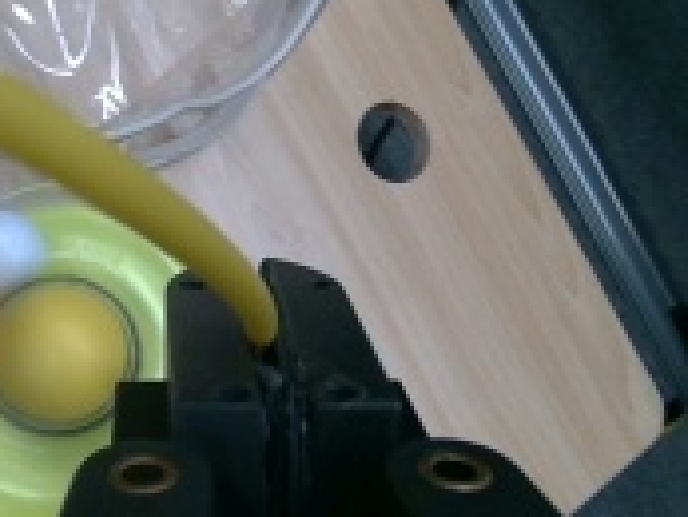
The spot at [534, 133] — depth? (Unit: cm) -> 146.7 centimetres
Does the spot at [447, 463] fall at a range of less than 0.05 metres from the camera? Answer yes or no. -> no
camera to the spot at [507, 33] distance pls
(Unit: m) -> 1.462 metres
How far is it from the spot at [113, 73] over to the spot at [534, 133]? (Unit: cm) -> 109.8 centimetres
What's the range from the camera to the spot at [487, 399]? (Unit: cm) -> 54.5 centimetres
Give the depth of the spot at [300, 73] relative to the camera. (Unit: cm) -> 51.3 centimetres
